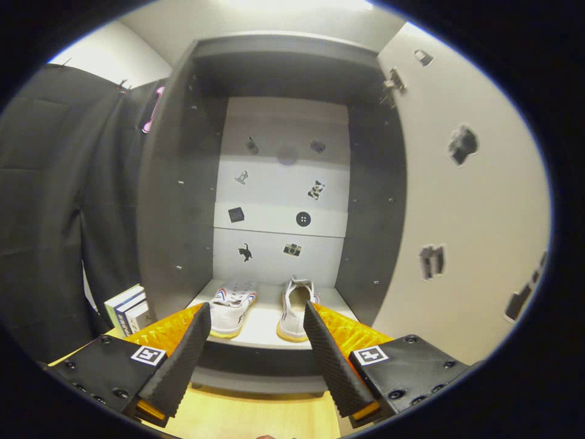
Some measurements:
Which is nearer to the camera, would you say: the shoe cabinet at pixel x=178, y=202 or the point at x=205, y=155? the shoe cabinet at pixel x=178, y=202
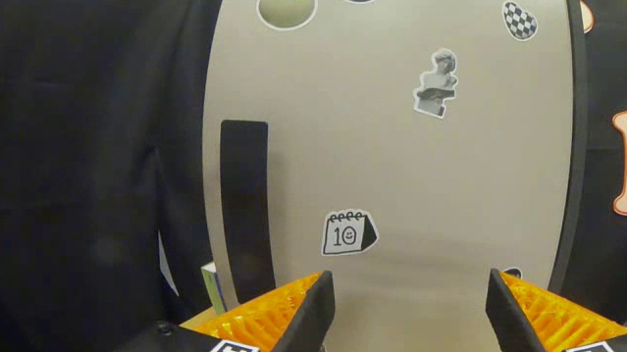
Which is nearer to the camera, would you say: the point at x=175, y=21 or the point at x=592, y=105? the point at x=592, y=105
